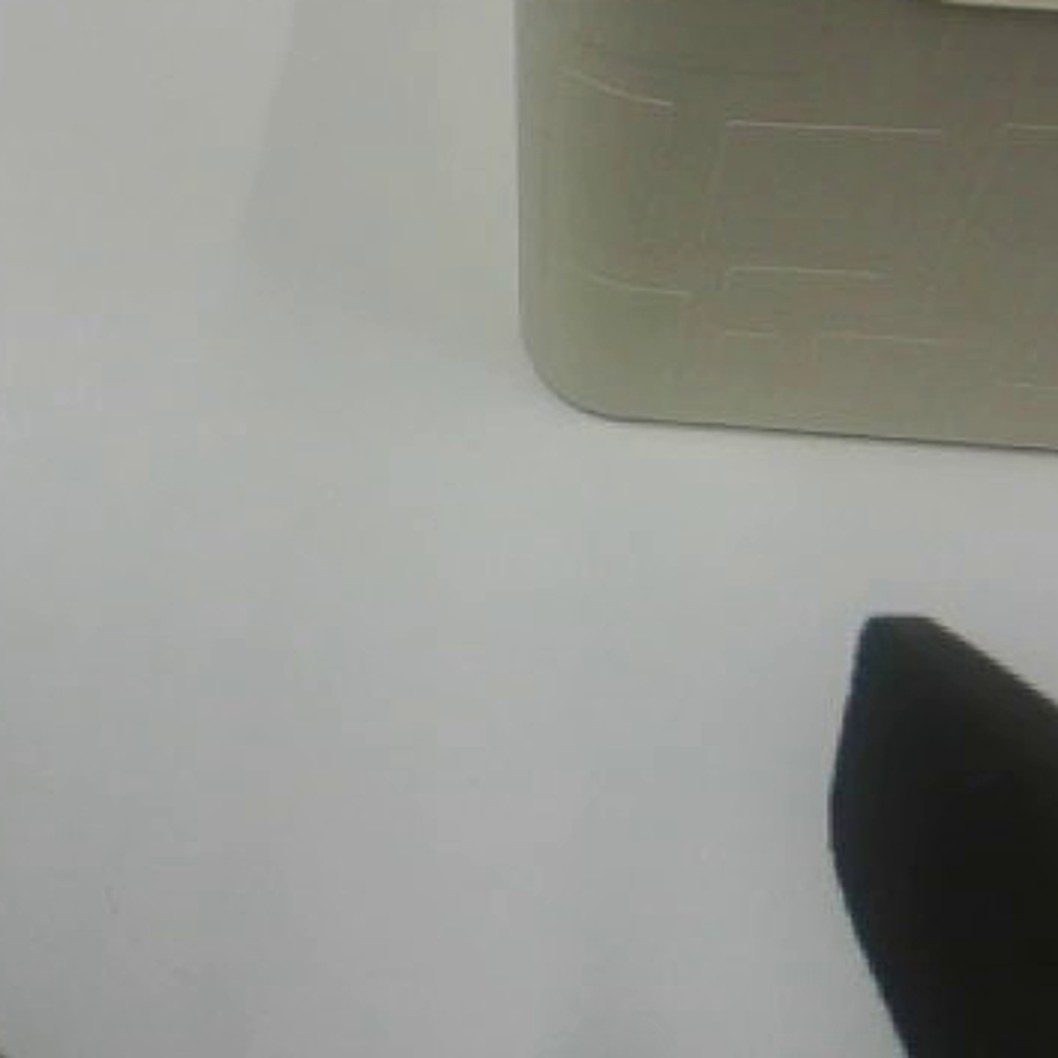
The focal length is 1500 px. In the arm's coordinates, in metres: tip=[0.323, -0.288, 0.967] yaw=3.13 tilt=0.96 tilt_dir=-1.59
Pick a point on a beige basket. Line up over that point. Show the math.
Beige basket: at (930, 208)
Where the gripper would land: below the image
Error right in the image ≈ 0.127 m
Error up in the image ≈ 0.171 m
Image right, in the arm's axes = (cos(yaw), sin(yaw)) = (cos(3.13), sin(3.13)) = (-1.000, 0.012)
Image up, in the arm's axes = (-sin(yaw), cos(yaw)) = (-0.012, -1.000)
Move = error right × image right + error up × image up = 0.127 × (-1.000, 0.012) + 0.171 × (-0.012, -1.000) = (-0.129, -0.169) m
New position = tip + move = (0.323, -0.288) + (-0.129, -0.169) = (0.194, -0.457) m
Length of the move = √((-0.129)² + (-0.169)²) = 0.213 m
Lined up to begin with (within 0.02 m)? 0.213 ≥ 0.02, so no
